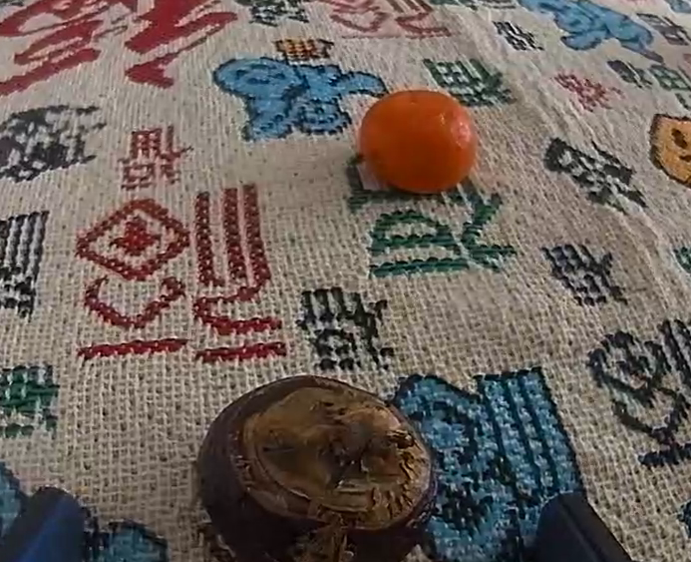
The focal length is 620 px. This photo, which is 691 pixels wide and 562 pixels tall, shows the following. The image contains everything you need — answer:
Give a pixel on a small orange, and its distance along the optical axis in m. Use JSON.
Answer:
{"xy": [419, 141], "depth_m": 0.165}

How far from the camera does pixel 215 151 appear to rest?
18.9 centimetres

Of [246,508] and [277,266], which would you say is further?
[277,266]

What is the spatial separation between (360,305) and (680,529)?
92 mm

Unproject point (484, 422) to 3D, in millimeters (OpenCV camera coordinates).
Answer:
(30, 30, 129)

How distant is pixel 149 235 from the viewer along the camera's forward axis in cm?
16.3

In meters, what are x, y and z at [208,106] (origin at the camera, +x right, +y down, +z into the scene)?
(-0.047, -0.061, 0.205)

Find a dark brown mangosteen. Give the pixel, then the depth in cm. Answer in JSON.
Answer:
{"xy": [317, 485], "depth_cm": 9.2}

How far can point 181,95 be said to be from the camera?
0.693ft

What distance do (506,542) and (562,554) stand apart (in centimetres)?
1.5

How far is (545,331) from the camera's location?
14.5 centimetres

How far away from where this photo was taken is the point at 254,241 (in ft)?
0.534

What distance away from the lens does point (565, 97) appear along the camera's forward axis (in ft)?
0.723

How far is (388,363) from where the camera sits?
13.8 centimetres

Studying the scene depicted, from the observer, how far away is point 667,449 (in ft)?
0.412

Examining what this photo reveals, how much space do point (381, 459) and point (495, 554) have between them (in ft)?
0.121

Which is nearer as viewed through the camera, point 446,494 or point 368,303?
point 446,494

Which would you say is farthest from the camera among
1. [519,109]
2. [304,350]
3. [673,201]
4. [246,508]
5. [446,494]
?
[519,109]

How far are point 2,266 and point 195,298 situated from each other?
0.060 metres
